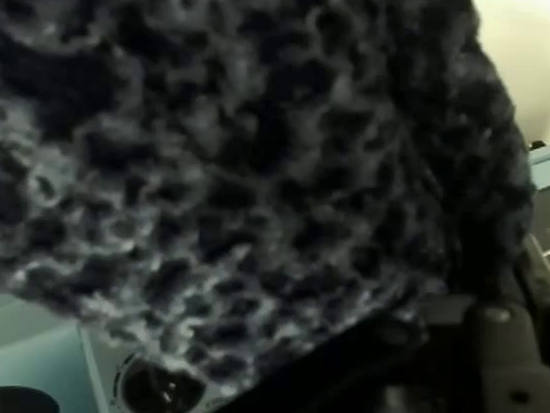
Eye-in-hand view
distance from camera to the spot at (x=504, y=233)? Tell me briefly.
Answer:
15.7 cm.
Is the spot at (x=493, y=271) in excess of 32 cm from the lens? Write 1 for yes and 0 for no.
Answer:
0
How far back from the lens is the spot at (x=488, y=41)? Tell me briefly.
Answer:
38.2 cm from the camera.
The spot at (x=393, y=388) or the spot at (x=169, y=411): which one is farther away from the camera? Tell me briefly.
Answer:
The farther one is the spot at (x=169, y=411).
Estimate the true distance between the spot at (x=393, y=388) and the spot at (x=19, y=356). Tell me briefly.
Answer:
Just about 28.1 cm.
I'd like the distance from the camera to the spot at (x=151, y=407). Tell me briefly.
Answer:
About 32.1 cm from the camera.
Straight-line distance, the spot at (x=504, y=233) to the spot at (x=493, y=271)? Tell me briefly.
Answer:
About 1.9 cm apart.
